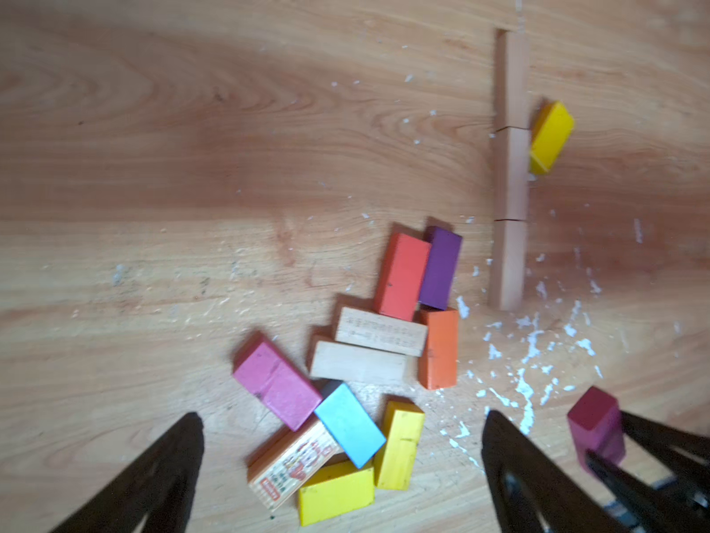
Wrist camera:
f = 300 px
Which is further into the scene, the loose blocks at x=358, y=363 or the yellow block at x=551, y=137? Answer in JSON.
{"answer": "yellow block"}
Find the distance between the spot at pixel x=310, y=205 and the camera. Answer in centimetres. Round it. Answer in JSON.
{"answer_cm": 22}
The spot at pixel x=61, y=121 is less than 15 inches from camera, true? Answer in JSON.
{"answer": true}
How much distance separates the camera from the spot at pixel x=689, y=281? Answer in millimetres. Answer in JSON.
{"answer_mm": 403}
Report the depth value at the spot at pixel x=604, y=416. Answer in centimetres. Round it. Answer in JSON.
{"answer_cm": 19}
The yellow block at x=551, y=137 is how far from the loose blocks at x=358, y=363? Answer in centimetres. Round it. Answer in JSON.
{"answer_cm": 26}
